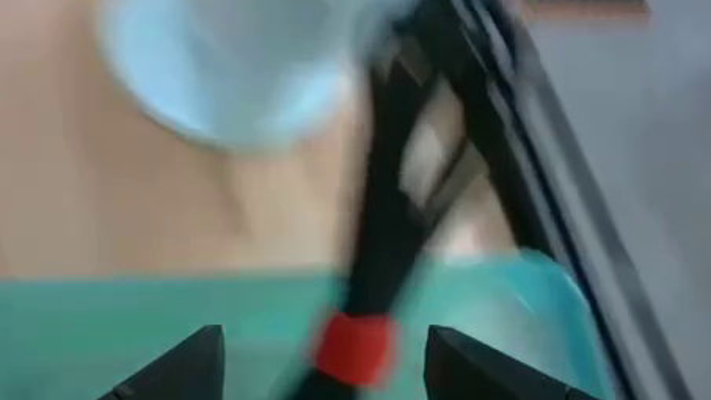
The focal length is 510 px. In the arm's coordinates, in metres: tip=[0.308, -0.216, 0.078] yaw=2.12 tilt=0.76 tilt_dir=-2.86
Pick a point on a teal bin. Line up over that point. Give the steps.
Teal bin: at (8, 352)
Spot straight below the gripper: (301, 371)
Gap right in the image: about -0.086 m
Gap up in the image: about 0.011 m
Image right, in the arm's axes = (cos(yaw), sin(yaw)) = (cos(2.12), sin(2.12)) = (-0.522, 0.853)
Image up, in the arm's axes = (-sin(yaw), cos(yaw)) = (-0.853, -0.522)
Move = gap right * image right + gap up * image up = -0.086 * (-0.522, 0.853) + 0.011 * (-0.853, -0.522) = (0.036, -0.079) m
New position = tip + move = (0.308, -0.216) + (0.036, -0.079) = (0.344, -0.295) m
Distance to move = sqrt(0.036^2 + (-0.079)^2) = 0.087 m
Lined up to begin with (within 0.02 m)? 0.087 >= 0.02, so no
